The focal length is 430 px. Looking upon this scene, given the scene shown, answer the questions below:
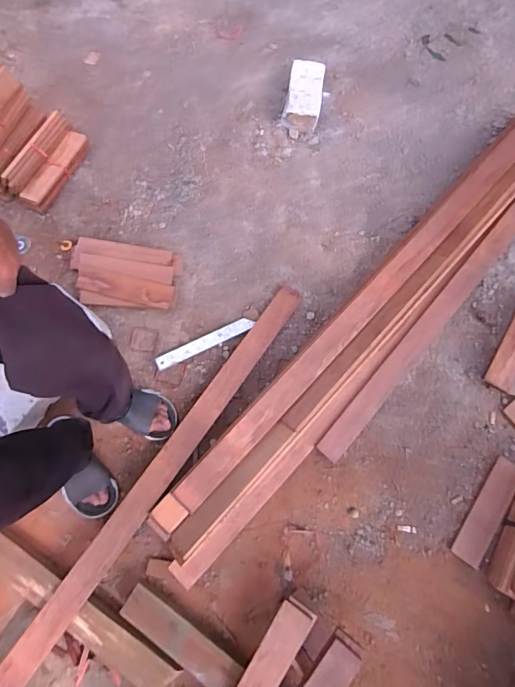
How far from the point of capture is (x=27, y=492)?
2.385 ft

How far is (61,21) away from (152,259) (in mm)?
1109

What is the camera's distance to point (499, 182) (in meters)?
1.257

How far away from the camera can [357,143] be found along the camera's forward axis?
133.7 cm

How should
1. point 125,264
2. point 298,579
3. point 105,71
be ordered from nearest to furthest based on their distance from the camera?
point 298,579 < point 125,264 < point 105,71

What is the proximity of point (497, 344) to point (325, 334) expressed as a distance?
1.607ft

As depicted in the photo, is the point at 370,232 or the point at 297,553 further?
the point at 370,232

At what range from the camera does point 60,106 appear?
1371mm

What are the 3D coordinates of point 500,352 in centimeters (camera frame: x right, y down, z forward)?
(64.4, 1.6, 115.9)

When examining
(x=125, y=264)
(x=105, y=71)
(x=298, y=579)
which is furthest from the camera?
(x=105, y=71)

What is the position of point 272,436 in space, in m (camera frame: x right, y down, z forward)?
(0.034, 0.214, 1.048)

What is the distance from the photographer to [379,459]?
1102 millimetres

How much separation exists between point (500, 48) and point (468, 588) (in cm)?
170.6

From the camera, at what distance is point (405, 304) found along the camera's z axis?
1143 mm

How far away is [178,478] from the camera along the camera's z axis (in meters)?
1.014

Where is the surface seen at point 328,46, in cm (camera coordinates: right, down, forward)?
(24.8, -104.5, 141.8)

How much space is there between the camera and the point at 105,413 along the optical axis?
995 millimetres

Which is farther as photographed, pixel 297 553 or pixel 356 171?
pixel 356 171

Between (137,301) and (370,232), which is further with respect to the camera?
(370,232)

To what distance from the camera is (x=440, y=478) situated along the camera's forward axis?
1100mm

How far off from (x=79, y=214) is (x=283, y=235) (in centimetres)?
61.8

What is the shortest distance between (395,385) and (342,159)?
0.724 meters

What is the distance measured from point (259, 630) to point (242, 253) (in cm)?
93.2
